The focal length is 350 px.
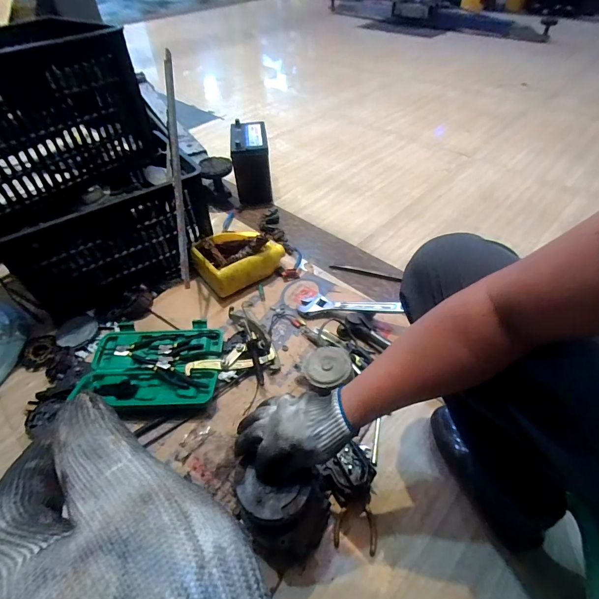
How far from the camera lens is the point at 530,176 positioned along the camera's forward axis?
1.485 meters

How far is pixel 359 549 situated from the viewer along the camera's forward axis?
574 millimetres

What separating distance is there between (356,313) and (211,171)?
72.7cm

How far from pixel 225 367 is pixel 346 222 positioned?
706 millimetres

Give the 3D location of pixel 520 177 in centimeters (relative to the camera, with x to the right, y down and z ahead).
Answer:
(93.6, -51.9, 148.4)

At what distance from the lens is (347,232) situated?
1195 millimetres

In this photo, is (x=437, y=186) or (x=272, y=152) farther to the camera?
(x=272, y=152)

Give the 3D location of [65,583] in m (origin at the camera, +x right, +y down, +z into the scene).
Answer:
(-0.060, 0.072, 0.089)

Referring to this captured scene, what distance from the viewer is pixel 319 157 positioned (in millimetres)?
1580

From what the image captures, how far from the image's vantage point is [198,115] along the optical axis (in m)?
1.751

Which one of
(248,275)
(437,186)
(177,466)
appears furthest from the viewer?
(437,186)

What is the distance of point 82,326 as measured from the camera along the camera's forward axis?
88.6 cm

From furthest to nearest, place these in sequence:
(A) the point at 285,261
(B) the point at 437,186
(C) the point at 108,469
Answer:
(B) the point at 437,186 > (A) the point at 285,261 > (C) the point at 108,469

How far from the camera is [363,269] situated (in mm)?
1038

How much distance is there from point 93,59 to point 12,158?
26.9 cm

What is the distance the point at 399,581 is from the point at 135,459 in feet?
2.020

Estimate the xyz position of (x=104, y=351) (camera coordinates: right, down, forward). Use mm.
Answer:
(-463, 124, 830)

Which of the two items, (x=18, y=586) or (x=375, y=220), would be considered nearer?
(x=18, y=586)

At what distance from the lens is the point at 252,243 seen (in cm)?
93.7

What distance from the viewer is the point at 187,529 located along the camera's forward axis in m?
0.100

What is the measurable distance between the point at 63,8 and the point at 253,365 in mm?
1598

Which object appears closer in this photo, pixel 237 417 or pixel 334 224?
pixel 237 417

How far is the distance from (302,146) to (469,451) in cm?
152.4
